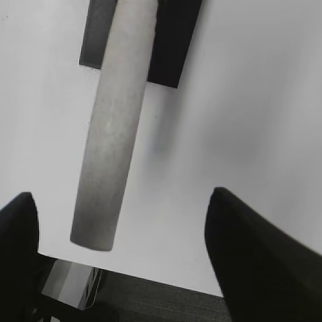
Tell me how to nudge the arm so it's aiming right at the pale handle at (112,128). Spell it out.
zero centimetres left; three centimetres up
